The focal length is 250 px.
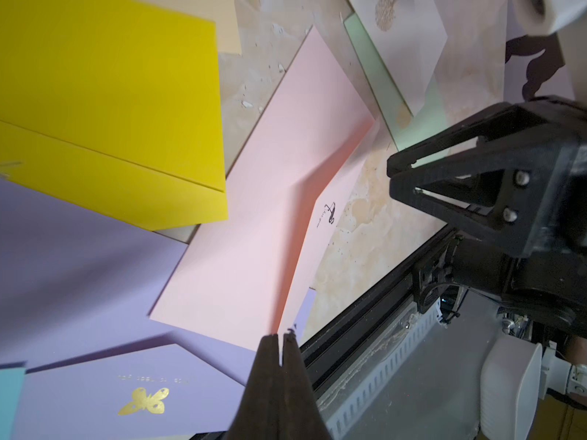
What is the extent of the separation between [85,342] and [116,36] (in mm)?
147

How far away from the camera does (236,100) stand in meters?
0.157

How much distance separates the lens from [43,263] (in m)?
0.108

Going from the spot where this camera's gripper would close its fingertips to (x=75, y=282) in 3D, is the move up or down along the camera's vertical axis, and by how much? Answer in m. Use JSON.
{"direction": "up", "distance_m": 0.018}

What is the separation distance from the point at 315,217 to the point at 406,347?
0.242 metres

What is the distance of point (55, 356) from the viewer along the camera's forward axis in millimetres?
116

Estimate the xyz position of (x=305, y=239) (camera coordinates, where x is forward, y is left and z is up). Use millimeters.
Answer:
(211, -9, -15)

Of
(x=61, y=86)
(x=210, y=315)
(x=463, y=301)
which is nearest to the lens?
(x=61, y=86)

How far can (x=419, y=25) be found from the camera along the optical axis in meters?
0.261

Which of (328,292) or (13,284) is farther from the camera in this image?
(328,292)

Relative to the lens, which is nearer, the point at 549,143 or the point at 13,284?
the point at 13,284

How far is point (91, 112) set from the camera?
0.356 ft

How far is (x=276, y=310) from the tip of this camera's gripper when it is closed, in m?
0.109

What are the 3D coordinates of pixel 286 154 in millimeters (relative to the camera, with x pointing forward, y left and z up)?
(188, 6, 47)

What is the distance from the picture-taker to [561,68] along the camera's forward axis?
0.469m

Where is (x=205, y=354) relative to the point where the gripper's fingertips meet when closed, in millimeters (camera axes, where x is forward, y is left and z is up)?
(72, 54, -39)

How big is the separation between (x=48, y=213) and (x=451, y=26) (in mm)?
444

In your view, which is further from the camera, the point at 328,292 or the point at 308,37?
the point at 328,292

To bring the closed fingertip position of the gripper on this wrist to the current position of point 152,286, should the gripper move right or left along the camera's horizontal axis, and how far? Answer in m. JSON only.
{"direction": "left", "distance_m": 0.076}

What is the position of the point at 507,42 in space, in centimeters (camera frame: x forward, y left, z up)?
(50.4, -41.5, 32.6)

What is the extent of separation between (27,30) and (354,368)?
0.338m

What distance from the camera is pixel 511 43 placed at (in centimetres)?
50.0

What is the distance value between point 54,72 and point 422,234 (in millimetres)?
380

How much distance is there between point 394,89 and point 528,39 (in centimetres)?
44.4

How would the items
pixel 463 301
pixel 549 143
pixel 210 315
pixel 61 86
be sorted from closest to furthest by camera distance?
pixel 61 86 → pixel 549 143 → pixel 210 315 → pixel 463 301

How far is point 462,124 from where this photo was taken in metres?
0.178

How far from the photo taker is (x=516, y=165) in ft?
0.441
